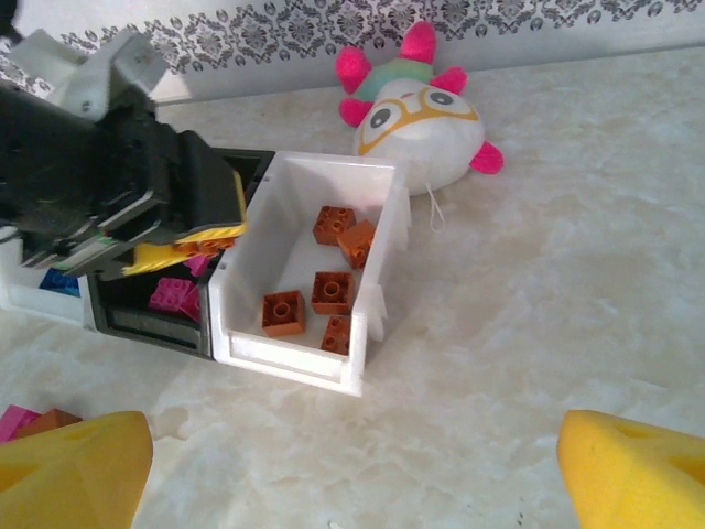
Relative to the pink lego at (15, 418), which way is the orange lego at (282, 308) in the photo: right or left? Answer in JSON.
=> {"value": "right"}
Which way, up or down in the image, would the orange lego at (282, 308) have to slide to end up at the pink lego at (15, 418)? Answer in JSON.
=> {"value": "down"}
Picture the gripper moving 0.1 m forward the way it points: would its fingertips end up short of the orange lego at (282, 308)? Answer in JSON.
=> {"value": true}
